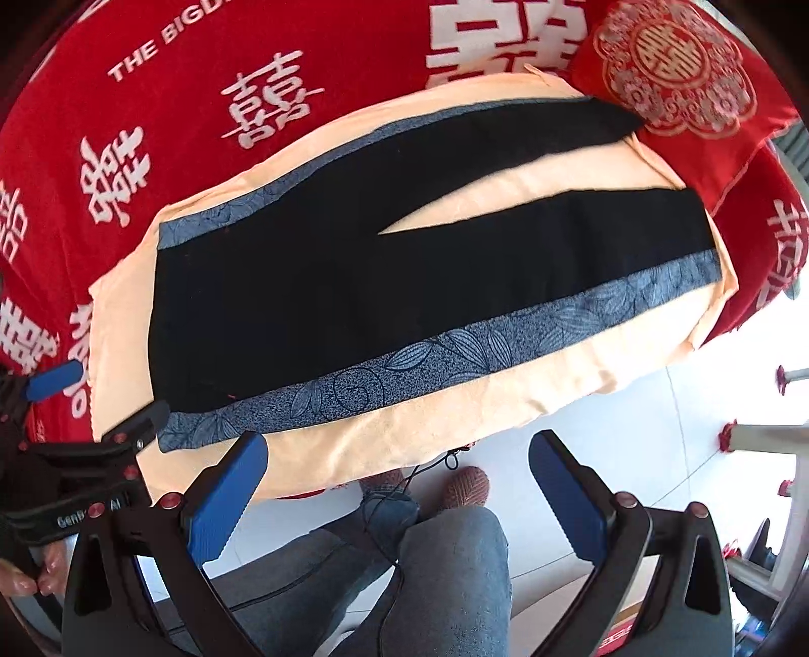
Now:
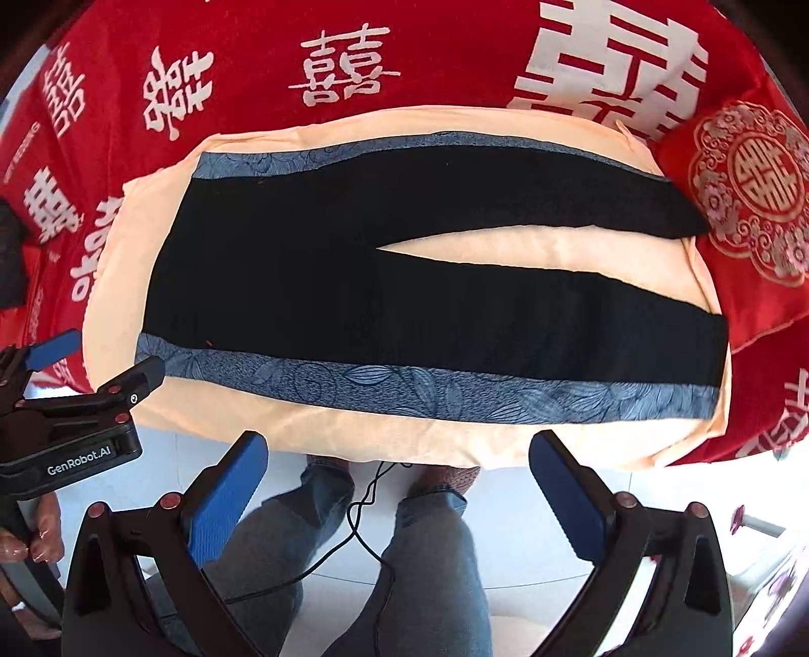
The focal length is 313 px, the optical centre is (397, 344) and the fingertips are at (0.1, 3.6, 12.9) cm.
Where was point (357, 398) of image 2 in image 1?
[406, 385]
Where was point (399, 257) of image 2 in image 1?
[398, 236]
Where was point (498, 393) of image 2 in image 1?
[537, 325]
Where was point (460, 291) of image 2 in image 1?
[462, 247]
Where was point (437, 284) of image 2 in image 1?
[439, 250]
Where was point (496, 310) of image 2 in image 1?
[500, 251]
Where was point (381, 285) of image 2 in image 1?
[386, 271]
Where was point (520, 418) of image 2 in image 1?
[565, 340]
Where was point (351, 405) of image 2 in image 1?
[403, 394]
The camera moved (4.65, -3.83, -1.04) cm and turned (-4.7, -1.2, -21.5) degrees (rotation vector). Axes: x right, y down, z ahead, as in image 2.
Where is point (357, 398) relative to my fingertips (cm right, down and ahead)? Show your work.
Same point in image 1: (406, 385)
Lens distortion: small
With the camera's turn undone = (406, 385) rotated by (4.7, 1.2, 21.5) degrees = (402, 361)
Disparity in x = 402 - 357 = 45 px
Pixels from centre = 402 - 397 = 5 px
Depth = (focal length * move right - pixels from centre * move ahead) / disparity = (313 * 4.65 - 5 * (-1.04)) / 45 = (1455.45 - (-5.2)) / 45 = 1460.65 / 45 = 32.5 cm
Right of the camera = (x - centre x) * depth / focal length = (357 - 397) * 32.5 / 313 = -4.2 cm
Down from the camera = (y - centre y) * depth / focal length = (398 - 344) * 32.5 / 313 = 5.6 cm
Offset = (right, down, depth) - fingertips = (-4.2, 5.6, 32.5) - (0.1, 3.6, 12.9) = (-4.3, 2.0, 19.6) cm
Is that point where the fingertips would close? no
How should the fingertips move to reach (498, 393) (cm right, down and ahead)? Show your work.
Same point in image 1: (537, 325)
Lens distortion: too large to triangulate
Estimated depth ≈ 29.9 cm
Right of the camera ≈ 10.1 cm
Down from the camera ≈ 5.0 cm
Offset = (right, down, depth) - fingertips = (10.1, 5.0, 29.9) - (0.1, 3.6, 12.9) = (10.0, 1.4, 17.0) cm
Is that point where the fingertips would close? no
